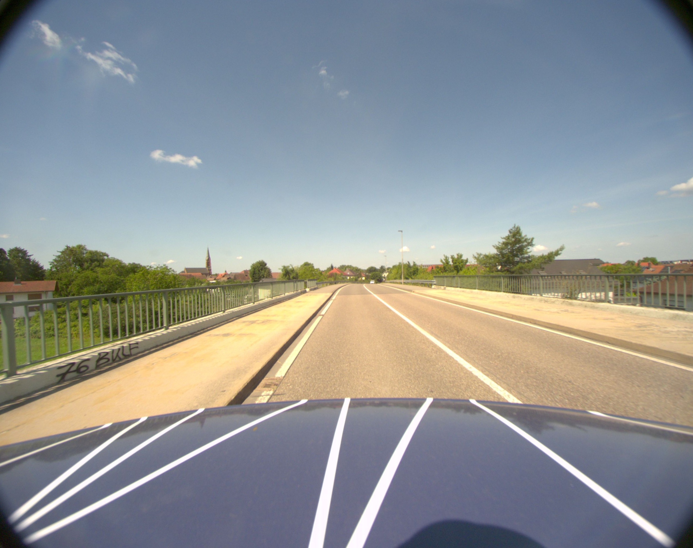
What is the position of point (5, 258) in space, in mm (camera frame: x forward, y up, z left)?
(71060, 5318, 99992)

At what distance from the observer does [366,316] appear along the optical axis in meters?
9.68

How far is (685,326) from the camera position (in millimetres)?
5524

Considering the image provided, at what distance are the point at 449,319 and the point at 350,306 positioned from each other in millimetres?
5433

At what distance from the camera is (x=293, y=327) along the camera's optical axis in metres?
7.40

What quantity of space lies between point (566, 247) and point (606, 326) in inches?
551

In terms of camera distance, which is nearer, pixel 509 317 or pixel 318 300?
pixel 509 317

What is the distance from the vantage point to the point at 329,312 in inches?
440

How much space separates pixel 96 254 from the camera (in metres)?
79.8

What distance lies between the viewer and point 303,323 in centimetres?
795

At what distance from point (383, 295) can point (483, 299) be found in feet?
24.1

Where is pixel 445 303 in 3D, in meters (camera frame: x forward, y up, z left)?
(12.82, -1.42, -5.12)

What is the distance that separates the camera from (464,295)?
613 inches

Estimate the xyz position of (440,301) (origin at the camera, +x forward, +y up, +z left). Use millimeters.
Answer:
(13769, -1372, -5235)

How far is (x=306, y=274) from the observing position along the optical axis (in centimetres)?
4174

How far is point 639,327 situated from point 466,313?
4.52 meters

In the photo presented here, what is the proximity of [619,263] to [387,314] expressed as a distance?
3674 inches

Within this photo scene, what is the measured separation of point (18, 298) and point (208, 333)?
84.8 meters

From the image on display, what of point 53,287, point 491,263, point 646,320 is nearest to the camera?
point 646,320

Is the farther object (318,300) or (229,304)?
(318,300)

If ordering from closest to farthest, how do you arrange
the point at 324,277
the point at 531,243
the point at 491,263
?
the point at 531,243 < the point at 491,263 < the point at 324,277

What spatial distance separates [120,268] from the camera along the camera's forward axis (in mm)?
77434

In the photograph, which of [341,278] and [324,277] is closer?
[324,277]
